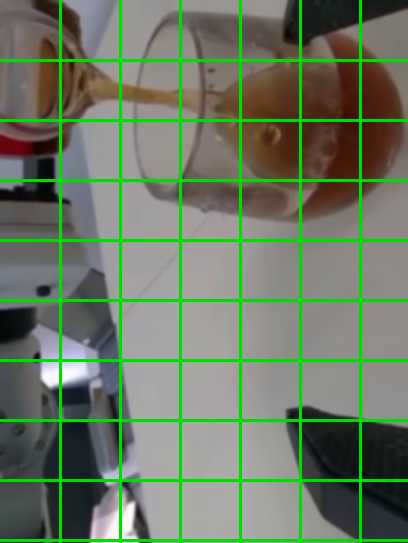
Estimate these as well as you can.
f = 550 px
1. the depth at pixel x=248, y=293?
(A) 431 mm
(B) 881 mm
A
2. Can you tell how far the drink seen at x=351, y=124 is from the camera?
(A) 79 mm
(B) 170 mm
B
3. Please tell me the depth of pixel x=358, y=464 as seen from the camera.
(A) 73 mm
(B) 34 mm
A
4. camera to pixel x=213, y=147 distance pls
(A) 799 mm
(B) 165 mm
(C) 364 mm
B
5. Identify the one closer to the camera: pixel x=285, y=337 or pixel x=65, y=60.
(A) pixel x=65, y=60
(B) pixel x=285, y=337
A
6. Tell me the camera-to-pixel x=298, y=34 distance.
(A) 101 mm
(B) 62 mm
A
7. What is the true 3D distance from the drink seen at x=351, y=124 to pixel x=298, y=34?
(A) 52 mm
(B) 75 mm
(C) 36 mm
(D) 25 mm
B
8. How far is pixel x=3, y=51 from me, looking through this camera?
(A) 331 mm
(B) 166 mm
B
